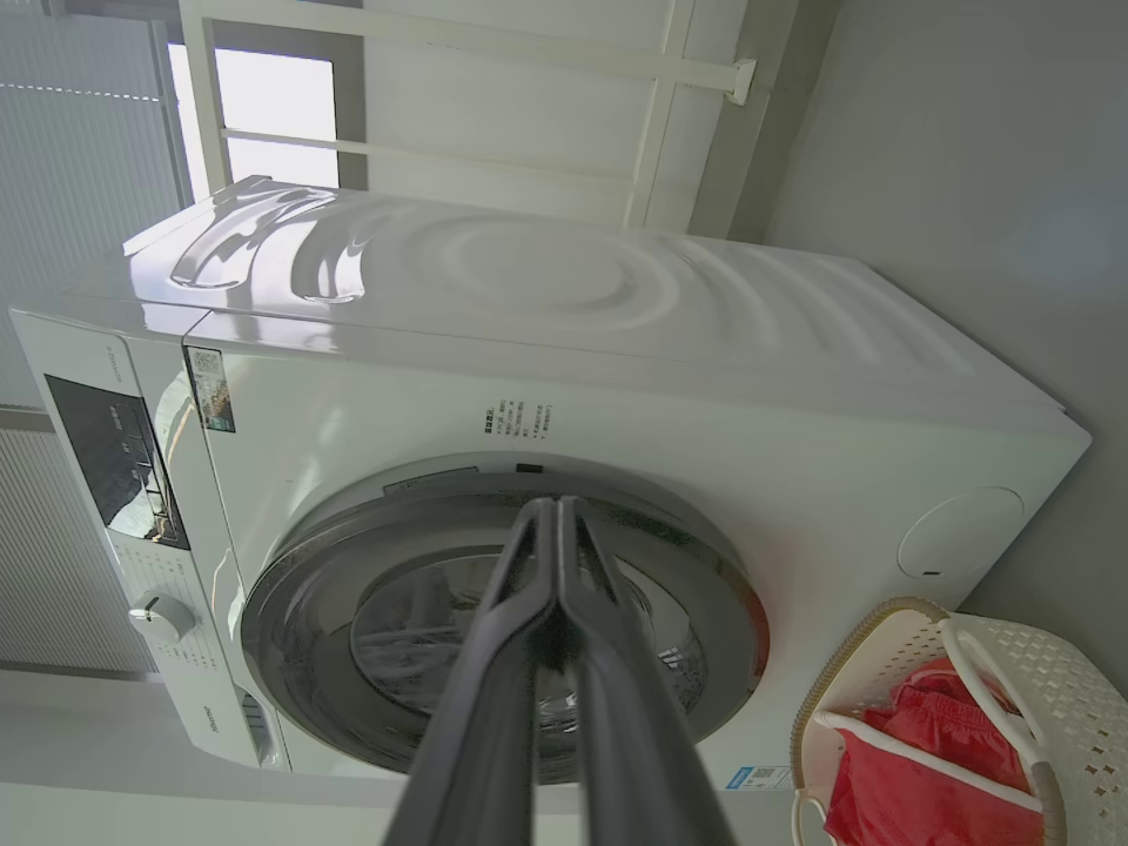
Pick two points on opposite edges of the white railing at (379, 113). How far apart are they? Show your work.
Actual size ≈ 90.0 cm
Edge pixels: (197, 113), (669, 113)
Apparent size = 669 - 197 = 472 px
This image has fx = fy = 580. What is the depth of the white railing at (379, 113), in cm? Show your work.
Distance from the camera = focal length * actual size / apparent size = 580 * 90.0 / 472 = 110.6 cm
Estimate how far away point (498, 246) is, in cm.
61.8
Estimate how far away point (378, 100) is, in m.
1.170
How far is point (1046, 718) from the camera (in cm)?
35.9
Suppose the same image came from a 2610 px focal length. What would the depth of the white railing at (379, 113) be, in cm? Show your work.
Distance from the camera = focal length * actual size / apparent size = 2610 * 90.0 / 472 = 497.7 cm
